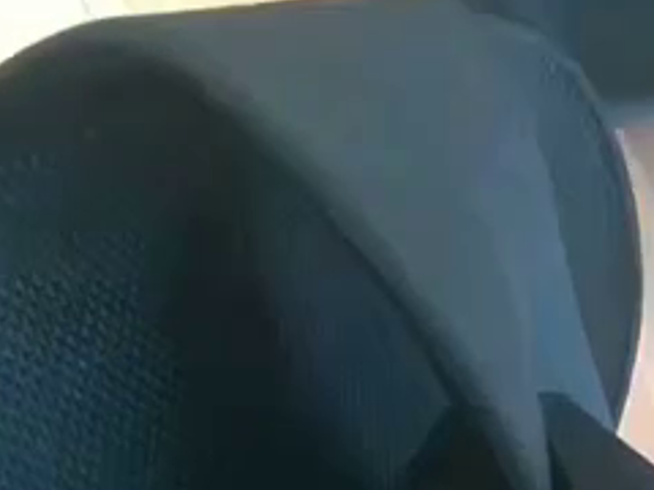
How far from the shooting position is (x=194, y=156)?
11.8cm

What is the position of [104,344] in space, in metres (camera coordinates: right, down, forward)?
(-0.027, 0.013, 0.115)

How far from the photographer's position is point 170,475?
0.116m

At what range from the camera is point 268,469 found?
0.396 feet

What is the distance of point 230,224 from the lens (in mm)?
121

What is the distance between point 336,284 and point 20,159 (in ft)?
0.141

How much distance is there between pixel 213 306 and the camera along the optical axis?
12.1cm

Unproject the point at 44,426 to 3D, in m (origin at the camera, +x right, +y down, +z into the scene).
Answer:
(-0.034, 0.022, 0.111)

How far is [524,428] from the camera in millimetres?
83

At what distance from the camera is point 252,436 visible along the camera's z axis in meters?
0.121

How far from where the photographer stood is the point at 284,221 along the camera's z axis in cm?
12.3

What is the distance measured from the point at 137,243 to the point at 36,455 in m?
0.029

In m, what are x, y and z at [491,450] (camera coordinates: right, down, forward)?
(0.015, 0.019, 0.078)

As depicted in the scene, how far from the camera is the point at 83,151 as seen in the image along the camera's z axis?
0.375ft
